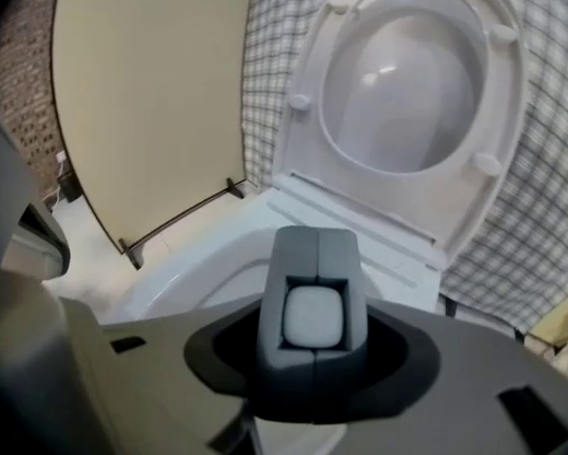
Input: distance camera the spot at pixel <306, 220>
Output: 0.280 metres
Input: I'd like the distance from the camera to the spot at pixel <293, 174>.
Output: 0.333 metres
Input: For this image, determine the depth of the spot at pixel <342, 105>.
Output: 0.238 metres
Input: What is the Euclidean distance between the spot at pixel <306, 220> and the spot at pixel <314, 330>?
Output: 0.224 metres
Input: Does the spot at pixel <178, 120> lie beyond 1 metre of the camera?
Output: nope
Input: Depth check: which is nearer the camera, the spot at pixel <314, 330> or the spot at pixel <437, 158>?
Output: the spot at pixel <314, 330>
